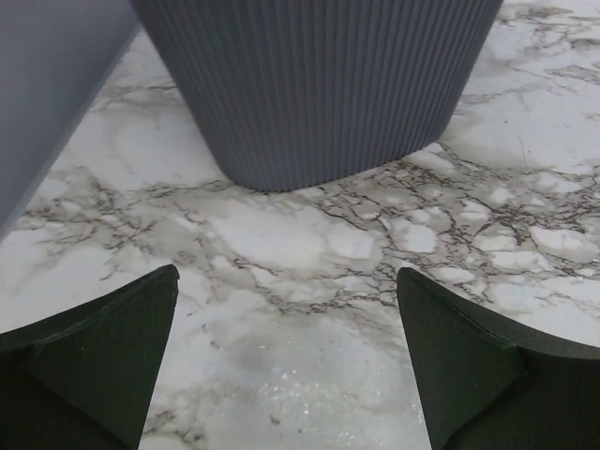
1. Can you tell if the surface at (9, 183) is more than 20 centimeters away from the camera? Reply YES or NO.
YES.
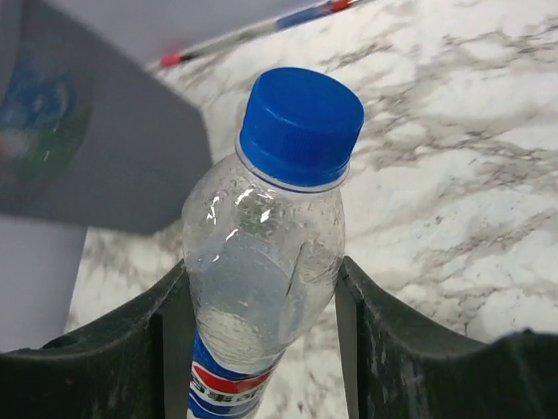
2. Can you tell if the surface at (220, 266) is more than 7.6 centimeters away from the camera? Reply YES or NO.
YES.
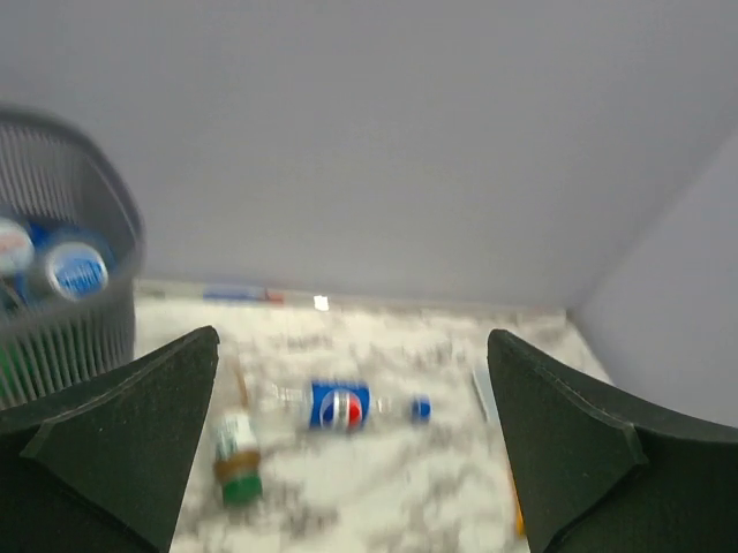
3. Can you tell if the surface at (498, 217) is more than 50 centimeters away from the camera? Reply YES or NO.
YES.
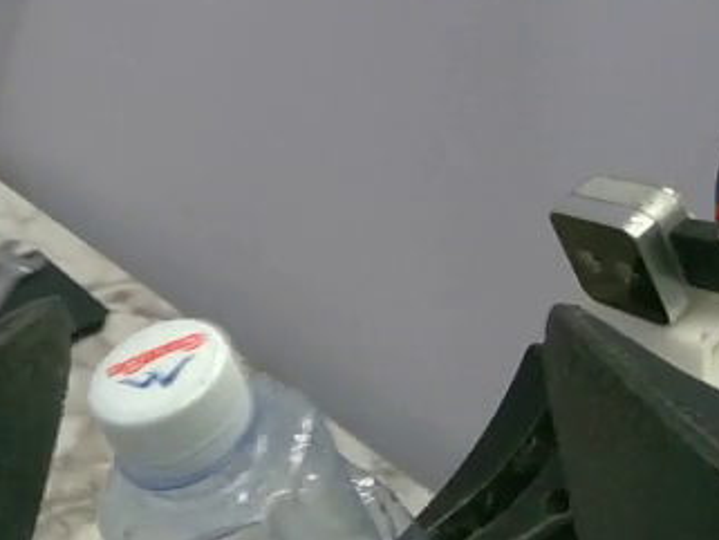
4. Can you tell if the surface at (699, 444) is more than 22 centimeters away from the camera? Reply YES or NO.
NO.
